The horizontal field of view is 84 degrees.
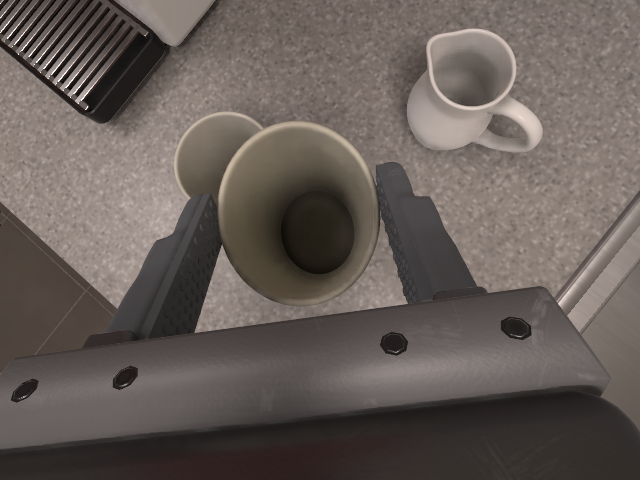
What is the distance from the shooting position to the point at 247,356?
0.215ft

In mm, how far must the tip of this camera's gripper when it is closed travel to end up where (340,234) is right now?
86

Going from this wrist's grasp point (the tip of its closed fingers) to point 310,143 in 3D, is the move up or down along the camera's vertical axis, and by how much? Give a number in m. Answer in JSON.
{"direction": "up", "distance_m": 0.027}

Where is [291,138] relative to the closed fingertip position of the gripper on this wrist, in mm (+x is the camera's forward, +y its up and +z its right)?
(8, 28, -3)

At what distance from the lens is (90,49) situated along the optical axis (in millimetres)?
383

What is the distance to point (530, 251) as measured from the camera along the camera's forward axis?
0.34 m

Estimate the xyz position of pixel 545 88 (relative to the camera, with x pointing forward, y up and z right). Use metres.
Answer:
(0.352, 0.150, 0.224)

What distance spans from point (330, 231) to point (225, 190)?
0.318ft

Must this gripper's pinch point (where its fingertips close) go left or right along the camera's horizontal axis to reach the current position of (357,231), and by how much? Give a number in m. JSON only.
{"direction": "right", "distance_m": 0.033}

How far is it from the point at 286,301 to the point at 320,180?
9.5 cm

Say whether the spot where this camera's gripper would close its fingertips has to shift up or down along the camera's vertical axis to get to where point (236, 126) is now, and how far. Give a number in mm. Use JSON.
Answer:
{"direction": "up", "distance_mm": 74}

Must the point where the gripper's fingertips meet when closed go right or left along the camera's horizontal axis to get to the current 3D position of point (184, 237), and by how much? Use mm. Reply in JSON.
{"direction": "left", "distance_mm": 38}

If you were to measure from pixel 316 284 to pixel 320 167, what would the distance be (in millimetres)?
63

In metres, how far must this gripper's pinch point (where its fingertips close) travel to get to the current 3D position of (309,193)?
0.09

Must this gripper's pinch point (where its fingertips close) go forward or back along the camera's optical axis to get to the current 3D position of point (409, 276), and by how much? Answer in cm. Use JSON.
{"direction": "back", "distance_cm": 5.6}

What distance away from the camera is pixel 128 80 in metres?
0.36

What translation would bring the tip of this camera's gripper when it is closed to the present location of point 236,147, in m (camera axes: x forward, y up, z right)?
(0.169, 0.066, -0.066)

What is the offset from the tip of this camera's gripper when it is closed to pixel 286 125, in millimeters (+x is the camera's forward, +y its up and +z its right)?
(-2, 31, -4)

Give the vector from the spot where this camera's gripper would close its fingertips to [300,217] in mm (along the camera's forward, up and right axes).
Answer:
(84, -3, -3)

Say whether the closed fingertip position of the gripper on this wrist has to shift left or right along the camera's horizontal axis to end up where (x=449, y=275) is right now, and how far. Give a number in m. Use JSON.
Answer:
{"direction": "right", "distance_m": 0.043}
